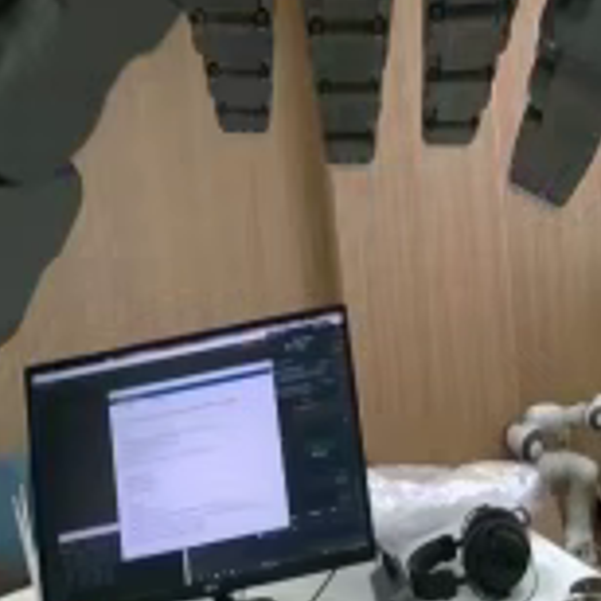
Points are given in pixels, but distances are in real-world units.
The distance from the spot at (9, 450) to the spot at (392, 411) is 1.79 m.
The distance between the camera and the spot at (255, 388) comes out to 0.90 m.
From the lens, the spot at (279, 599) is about 0.99 m away.
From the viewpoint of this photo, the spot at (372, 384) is 2.54 m away.
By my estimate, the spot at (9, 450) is 2.44 m from the camera.
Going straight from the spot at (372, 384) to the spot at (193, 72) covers 1.42 m.
